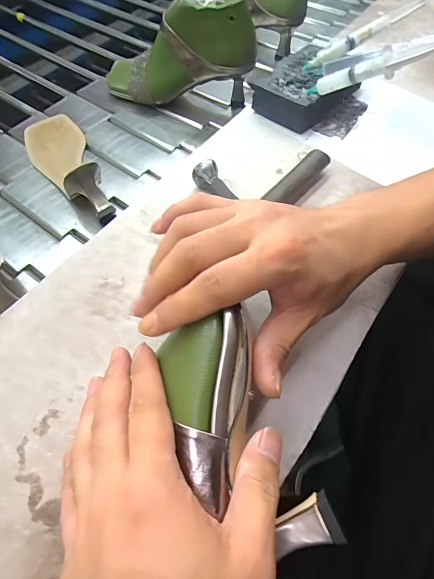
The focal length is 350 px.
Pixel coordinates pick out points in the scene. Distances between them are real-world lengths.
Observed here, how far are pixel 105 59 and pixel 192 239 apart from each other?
2.008 feet

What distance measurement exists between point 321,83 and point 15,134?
427 millimetres

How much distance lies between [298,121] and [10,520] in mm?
440

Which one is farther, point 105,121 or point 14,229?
point 105,121

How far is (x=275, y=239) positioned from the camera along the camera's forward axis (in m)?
0.194

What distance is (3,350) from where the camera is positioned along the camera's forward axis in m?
0.279

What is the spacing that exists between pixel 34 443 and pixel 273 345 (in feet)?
0.586

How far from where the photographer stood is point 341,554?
1.096 feet

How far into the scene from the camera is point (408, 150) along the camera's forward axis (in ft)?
1.651

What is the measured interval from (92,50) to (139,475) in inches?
29.63

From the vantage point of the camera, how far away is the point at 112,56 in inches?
24.97

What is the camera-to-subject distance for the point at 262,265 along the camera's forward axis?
19.0 centimetres

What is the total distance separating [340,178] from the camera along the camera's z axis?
1.230 feet

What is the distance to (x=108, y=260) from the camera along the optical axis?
322 mm

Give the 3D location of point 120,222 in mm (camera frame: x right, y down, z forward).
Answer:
(-94, -65, 344)

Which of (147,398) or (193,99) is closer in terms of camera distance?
(147,398)

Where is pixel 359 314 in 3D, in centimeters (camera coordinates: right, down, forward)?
(11.8, 2.1, 29.4)

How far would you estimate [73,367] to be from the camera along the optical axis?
0.271 meters

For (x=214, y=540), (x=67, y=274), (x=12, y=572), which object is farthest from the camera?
(x=67, y=274)

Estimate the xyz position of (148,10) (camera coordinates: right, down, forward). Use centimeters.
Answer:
(-14.5, -58.5, 74.4)

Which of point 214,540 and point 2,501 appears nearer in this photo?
point 214,540

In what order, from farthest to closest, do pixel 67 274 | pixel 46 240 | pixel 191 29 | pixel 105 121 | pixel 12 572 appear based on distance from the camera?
pixel 105 121
pixel 191 29
pixel 46 240
pixel 67 274
pixel 12 572

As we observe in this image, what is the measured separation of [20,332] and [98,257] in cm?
9.0
